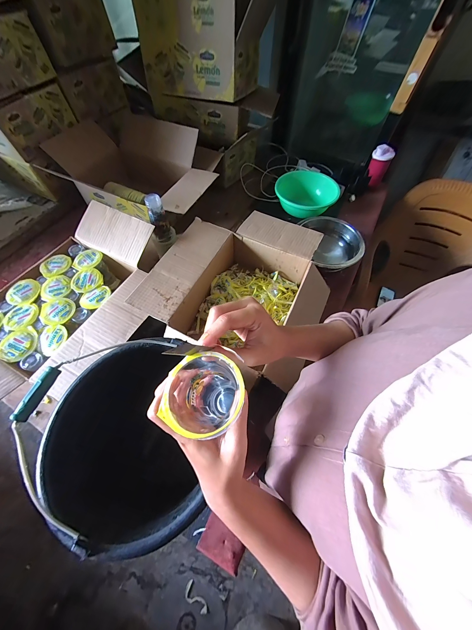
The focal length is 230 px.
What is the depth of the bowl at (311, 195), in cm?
88.3
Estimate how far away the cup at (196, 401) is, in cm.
26.0
